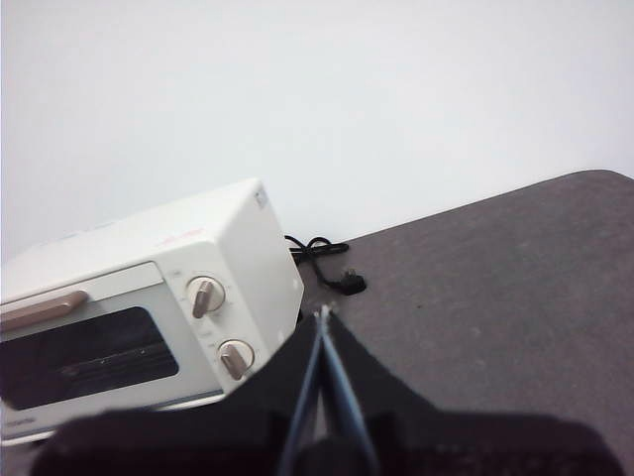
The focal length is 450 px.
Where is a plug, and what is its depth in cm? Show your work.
Location: (353, 283)
Opposite edges: (342, 293), (360, 275)
Apparent size = sqrt((360 - 342)**2 + (293 - 275)**2) = 25 px
Actual size ~ 3.6 cm
Depth = focal length * actual size / apparent size = 450 * 3.6 / 25 = 64.8 cm
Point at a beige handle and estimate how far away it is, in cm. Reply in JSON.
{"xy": [55, 307], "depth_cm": 41.1}
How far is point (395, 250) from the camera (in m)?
0.734
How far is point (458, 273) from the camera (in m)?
0.609
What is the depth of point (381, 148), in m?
0.775
